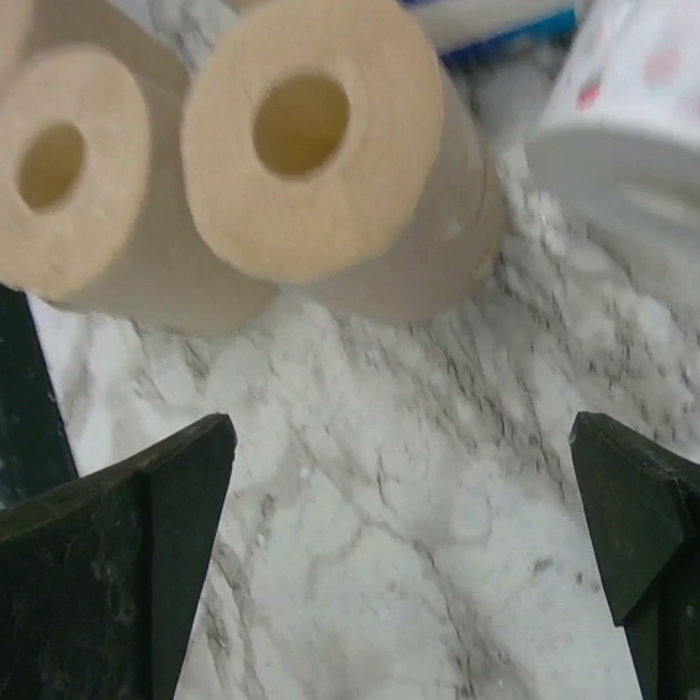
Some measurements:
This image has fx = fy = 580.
Q: Are the gripper fingertips closer than 30 centimetres to the tan roll seen at (80, 222)? Return a boolean.
A: true
